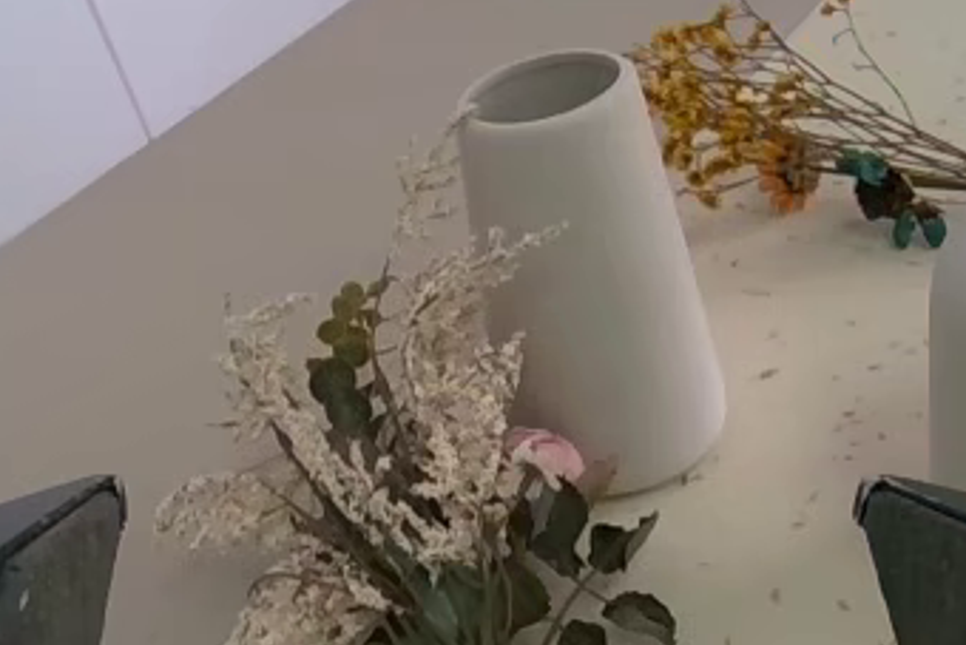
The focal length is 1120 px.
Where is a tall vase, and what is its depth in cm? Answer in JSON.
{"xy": [558, 143], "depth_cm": 32.1}
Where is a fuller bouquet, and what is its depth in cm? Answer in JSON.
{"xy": [444, 564], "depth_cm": 32.6}
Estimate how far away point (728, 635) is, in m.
0.341
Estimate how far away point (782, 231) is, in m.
0.494
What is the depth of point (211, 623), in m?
0.411
